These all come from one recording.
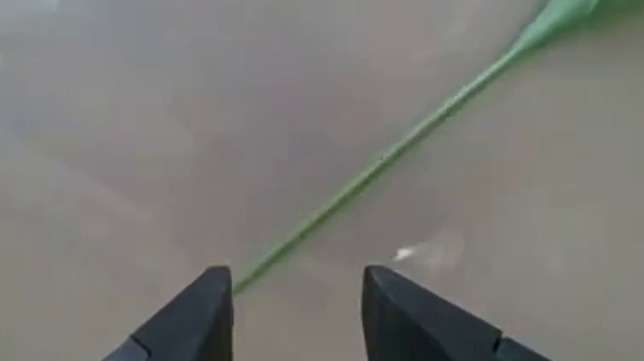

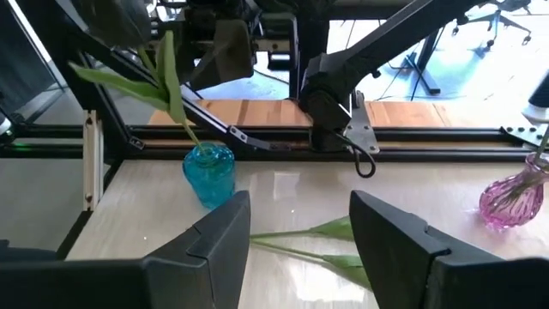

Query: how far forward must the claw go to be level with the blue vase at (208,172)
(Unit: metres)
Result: Around 0.240 metres to go.
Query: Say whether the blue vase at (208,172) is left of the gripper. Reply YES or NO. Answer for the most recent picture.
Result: YES
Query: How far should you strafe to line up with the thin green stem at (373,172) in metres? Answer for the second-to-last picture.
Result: About 0.035 metres right, I think.
